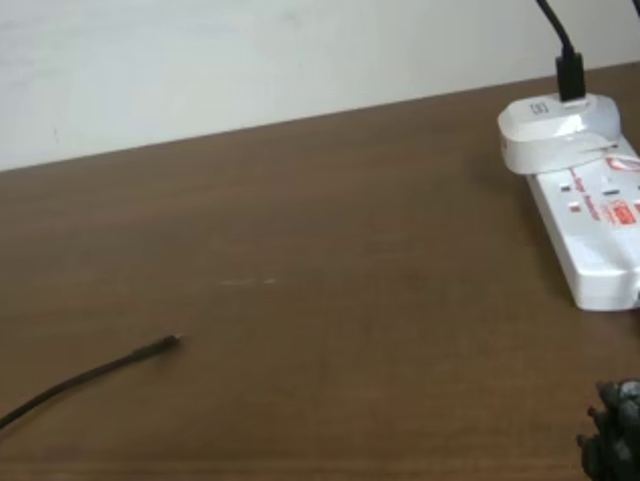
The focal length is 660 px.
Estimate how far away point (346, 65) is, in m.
0.60
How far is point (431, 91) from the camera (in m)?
0.61
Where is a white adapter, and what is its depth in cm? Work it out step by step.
Location: (560, 136)
Endpoints: (502, 141), (618, 121)
Apparent span = sqrt((618 - 502)**2 + (141 - 121)**2) = 118 px
Real span ~ 7.0 cm
Depth = focal length * real span / apparent span = 660 * 7.0 / 118 = 39.2 cm
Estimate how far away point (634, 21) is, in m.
0.55
